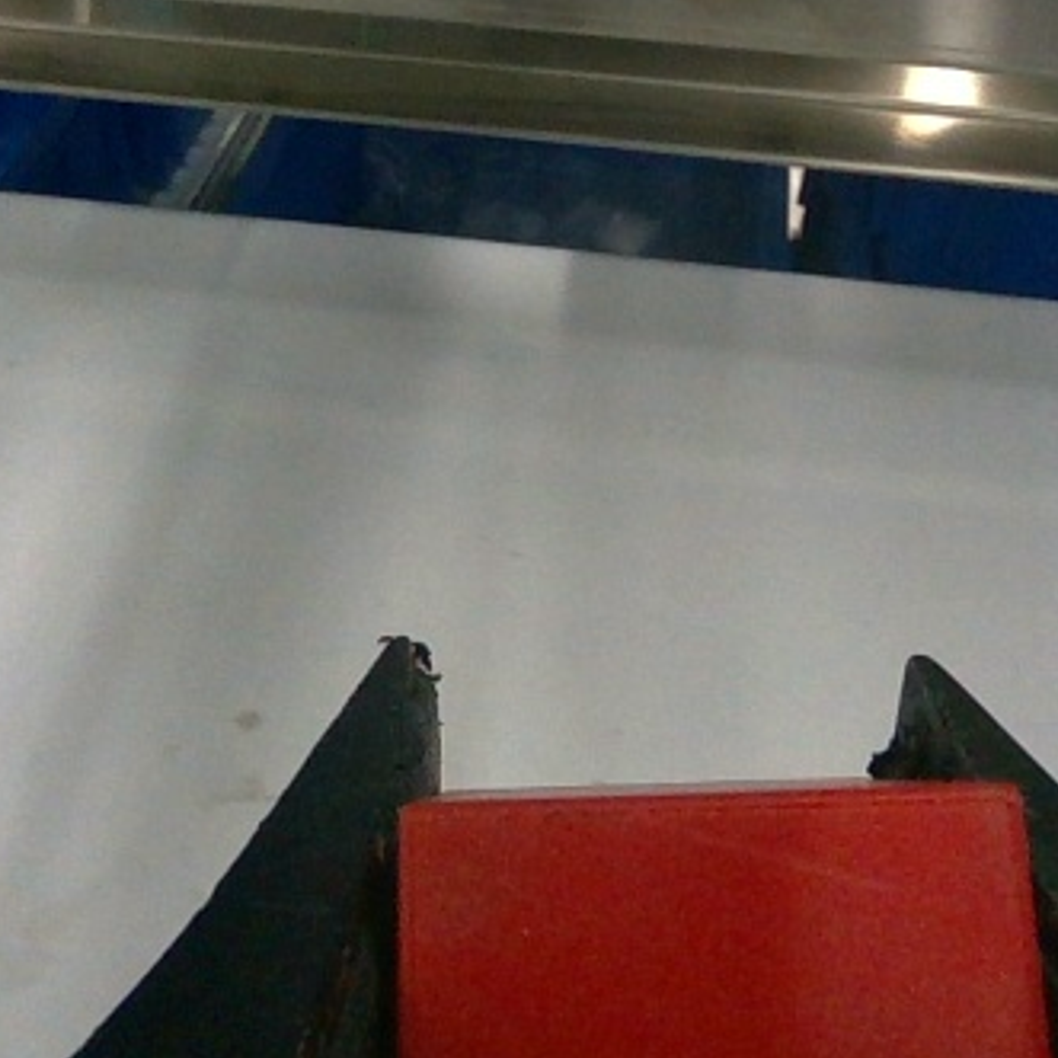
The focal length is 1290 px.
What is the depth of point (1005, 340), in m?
0.403
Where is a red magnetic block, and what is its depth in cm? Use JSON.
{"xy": [637, 963], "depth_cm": 6.6}
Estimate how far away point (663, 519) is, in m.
0.362
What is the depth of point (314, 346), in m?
0.401
